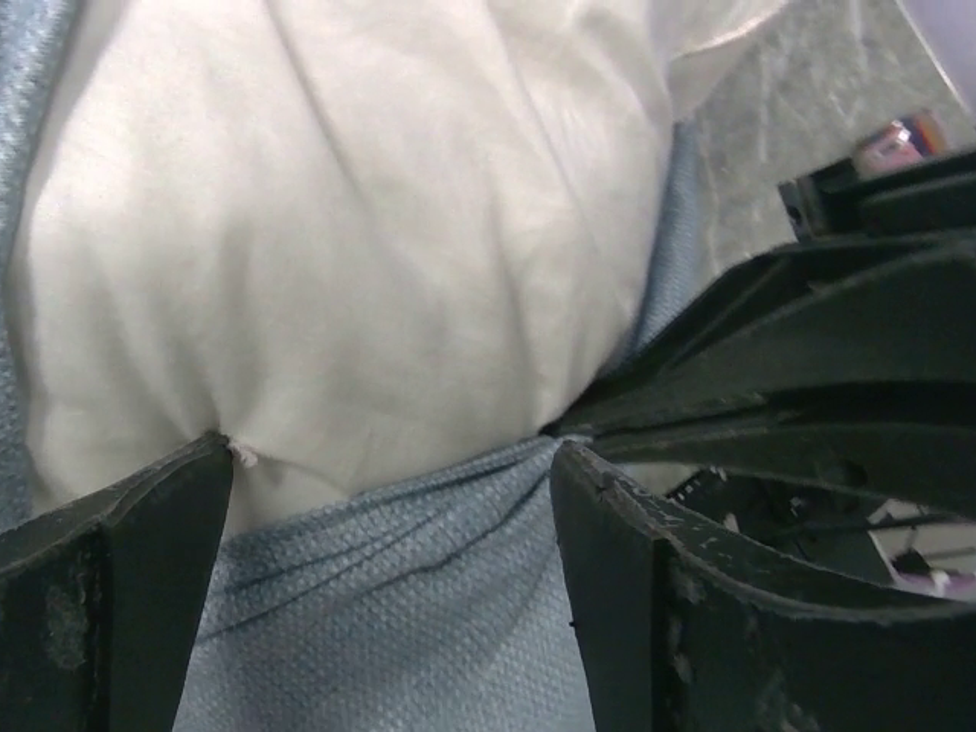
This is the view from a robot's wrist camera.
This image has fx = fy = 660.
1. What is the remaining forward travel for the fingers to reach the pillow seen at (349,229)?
Approximately 0.8 in.
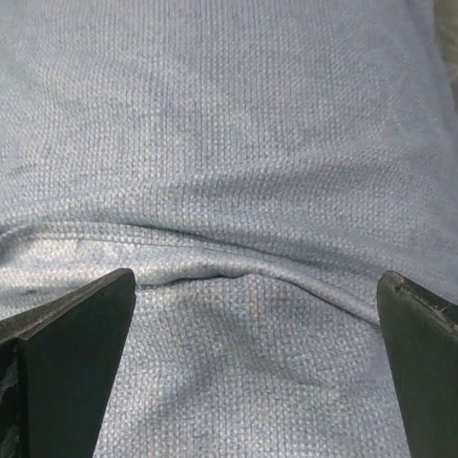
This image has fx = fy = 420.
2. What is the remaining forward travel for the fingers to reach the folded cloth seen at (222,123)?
Approximately 3.2 in.
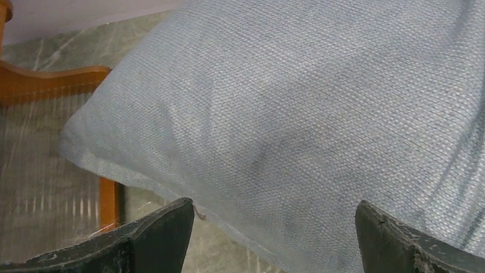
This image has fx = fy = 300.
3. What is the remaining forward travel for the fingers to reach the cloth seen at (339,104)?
Approximately 3.0 in.
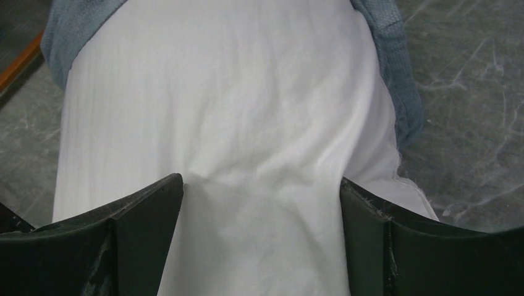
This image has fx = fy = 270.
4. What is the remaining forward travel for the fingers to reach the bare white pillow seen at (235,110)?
Approximately 1.3 in.
